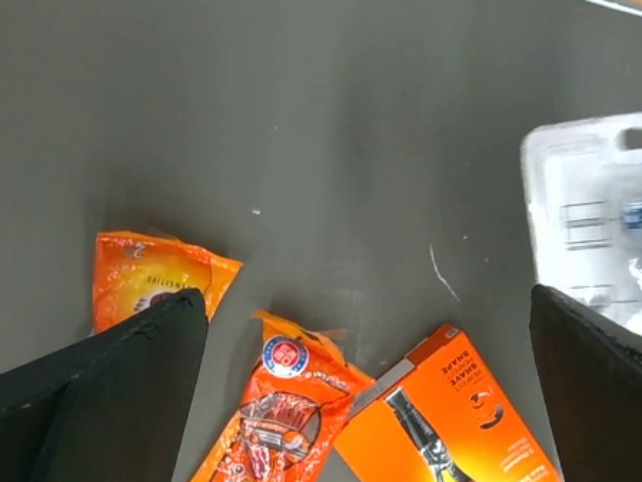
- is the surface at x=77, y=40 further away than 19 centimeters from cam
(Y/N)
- Y.
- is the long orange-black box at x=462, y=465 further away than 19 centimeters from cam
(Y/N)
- Y.
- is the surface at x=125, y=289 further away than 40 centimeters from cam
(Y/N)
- N.
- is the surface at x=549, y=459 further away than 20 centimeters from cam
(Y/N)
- Y.
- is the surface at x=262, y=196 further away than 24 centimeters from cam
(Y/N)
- Y.
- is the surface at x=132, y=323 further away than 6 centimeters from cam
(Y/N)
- Y.
